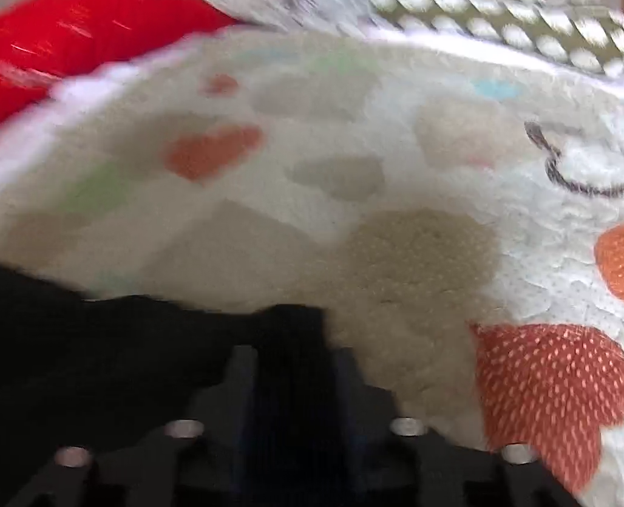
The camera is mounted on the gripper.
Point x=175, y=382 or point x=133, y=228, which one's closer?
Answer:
point x=175, y=382
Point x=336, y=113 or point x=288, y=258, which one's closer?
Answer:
point x=288, y=258
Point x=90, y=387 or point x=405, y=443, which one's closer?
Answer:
point x=405, y=443
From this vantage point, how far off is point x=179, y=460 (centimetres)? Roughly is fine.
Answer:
6
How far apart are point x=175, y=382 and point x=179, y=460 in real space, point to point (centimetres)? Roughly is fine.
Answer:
8
